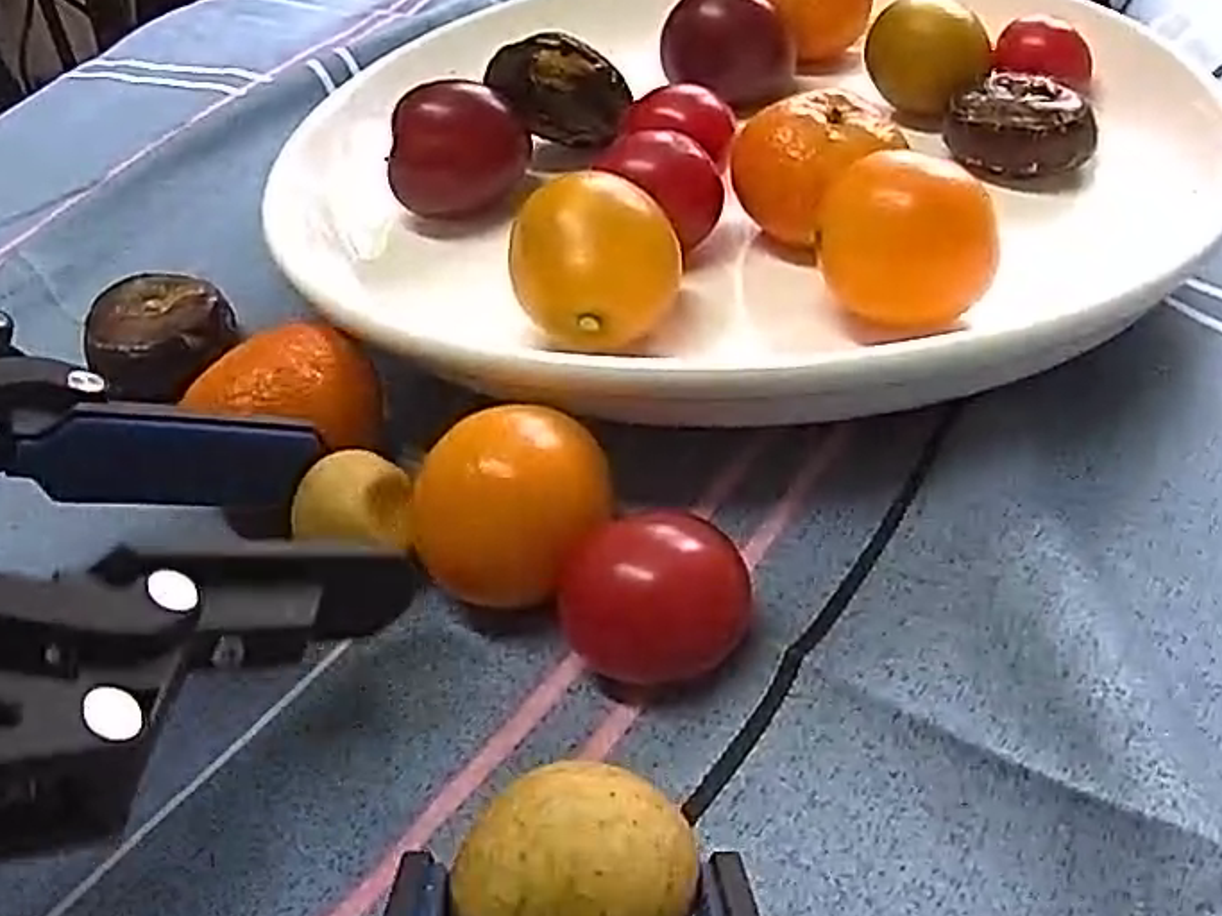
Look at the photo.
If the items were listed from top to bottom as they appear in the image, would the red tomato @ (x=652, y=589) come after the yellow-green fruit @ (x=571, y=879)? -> No.
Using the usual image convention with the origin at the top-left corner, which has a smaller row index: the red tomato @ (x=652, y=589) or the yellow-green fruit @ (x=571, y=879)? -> The red tomato.
